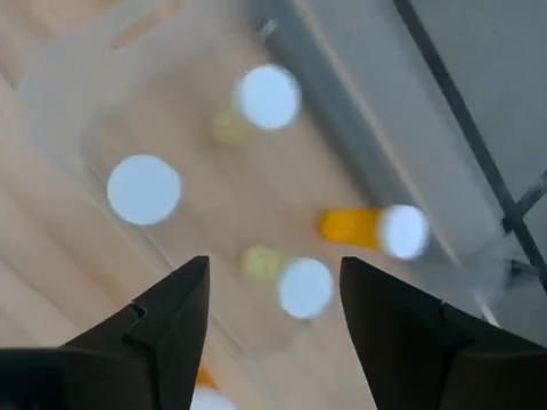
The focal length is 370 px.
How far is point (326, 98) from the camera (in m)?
0.242
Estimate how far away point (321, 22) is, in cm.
23.8
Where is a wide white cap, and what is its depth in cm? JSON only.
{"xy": [402, 222], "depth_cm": 18.9}
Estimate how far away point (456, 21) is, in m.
1.213
